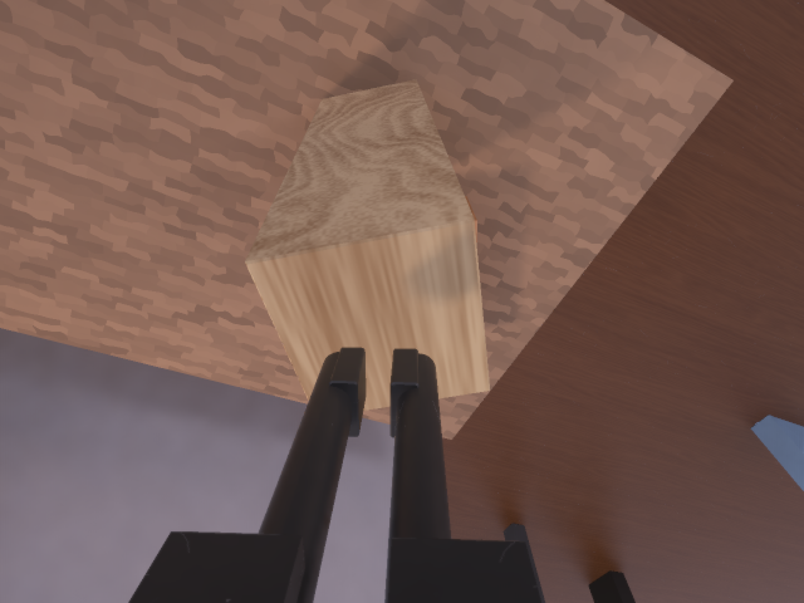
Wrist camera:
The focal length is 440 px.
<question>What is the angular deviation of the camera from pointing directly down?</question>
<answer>36 degrees</answer>
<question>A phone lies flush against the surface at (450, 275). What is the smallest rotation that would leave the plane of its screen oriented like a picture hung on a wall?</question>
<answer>90 degrees</answer>
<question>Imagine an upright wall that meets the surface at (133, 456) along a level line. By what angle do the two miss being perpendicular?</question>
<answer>90 degrees</answer>
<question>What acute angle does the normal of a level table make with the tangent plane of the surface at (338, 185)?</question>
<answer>0 degrees</answer>
